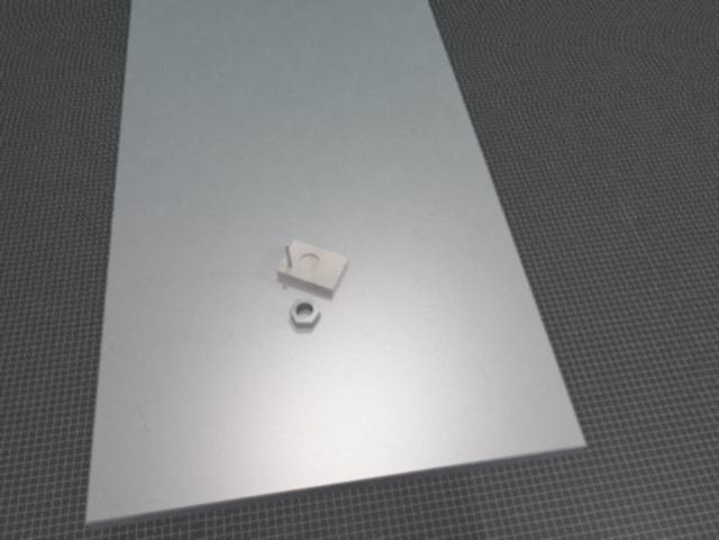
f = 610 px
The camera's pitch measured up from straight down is 33 deg.
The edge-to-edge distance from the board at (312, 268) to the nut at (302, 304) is 0.02 metres.
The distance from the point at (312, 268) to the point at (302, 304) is 0.05 metres.
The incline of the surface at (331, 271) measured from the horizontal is 0 deg.
